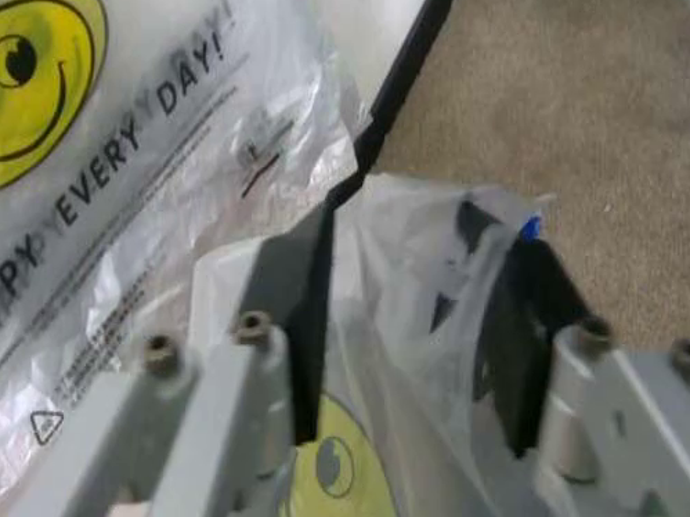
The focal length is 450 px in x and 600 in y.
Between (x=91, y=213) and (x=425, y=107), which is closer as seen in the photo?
(x=91, y=213)

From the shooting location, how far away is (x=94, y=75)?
0.880ft

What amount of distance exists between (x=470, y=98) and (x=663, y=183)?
24.7 centimetres

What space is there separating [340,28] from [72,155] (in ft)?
1.096

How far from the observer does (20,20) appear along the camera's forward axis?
0.240m

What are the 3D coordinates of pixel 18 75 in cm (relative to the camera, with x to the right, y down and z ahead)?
(-17.7, -7.5, 24.7)

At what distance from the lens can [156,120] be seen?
296mm

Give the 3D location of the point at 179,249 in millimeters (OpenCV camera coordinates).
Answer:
(-118, -5, 326)

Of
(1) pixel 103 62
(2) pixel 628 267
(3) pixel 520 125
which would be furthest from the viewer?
(3) pixel 520 125

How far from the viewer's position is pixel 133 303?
1.032 ft

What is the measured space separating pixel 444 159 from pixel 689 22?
318mm

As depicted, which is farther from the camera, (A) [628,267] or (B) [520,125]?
(B) [520,125]

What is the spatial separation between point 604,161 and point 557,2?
22.5cm

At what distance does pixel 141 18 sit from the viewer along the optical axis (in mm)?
272

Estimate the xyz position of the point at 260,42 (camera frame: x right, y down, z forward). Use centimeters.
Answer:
(-5.7, -11.2, 30.6)

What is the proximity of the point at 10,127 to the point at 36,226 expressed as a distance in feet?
0.147

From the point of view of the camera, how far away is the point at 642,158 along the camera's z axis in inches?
19.08

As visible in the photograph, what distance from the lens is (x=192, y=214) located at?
1.069 feet

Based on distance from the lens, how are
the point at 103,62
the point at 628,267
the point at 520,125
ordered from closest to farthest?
1. the point at 103,62
2. the point at 628,267
3. the point at 520,125

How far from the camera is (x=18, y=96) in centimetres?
25.0

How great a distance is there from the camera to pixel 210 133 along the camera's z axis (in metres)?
0.316

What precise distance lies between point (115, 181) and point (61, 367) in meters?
0.095
